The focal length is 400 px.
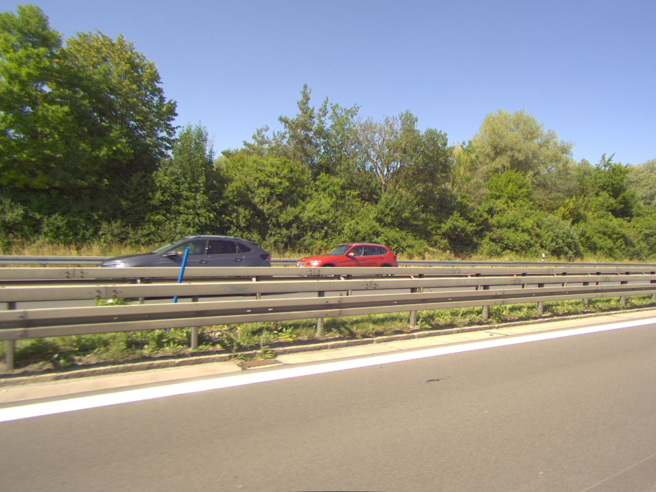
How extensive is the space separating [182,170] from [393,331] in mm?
19546

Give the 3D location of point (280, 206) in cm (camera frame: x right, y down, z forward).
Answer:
(-313, -251, 2684)

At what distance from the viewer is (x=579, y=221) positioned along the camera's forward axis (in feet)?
146

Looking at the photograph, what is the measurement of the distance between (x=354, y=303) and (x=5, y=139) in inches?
804

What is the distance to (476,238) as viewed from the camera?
35.8 m

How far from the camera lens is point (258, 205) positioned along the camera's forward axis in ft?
84.7

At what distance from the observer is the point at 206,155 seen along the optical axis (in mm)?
24846

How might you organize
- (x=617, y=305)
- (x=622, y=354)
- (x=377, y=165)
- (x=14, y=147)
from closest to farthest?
(x=622, y=354), (x=617, y=305), (x=14, y=147), (x=377, y=165)

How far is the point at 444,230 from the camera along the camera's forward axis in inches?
1361

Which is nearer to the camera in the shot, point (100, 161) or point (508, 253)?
point (100, 161)

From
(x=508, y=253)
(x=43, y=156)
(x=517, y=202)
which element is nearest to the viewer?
(x=43, y=156)

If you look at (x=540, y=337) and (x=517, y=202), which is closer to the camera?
(x=540, y=337)

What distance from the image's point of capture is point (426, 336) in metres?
7.06

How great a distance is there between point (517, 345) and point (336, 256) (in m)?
6.28

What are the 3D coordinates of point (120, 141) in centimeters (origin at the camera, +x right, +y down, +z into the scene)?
(-1111, -539, 2200)

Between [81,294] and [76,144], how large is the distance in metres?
18.6

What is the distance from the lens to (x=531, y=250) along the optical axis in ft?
128

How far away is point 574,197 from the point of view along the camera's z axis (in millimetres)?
47004

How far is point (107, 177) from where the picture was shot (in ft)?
74.1

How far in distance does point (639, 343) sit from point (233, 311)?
261 inches

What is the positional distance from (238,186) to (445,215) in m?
18.3

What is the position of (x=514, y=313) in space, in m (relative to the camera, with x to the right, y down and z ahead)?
(4.20, 1.46, 8.96)

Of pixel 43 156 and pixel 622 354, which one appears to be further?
pixel 43 156
